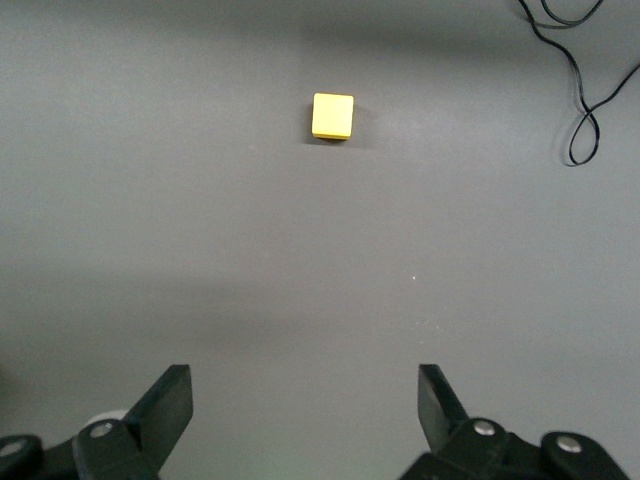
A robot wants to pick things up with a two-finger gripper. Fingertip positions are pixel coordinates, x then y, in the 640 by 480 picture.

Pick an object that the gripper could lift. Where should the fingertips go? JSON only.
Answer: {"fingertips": [[306, 117], [358, 119]]}

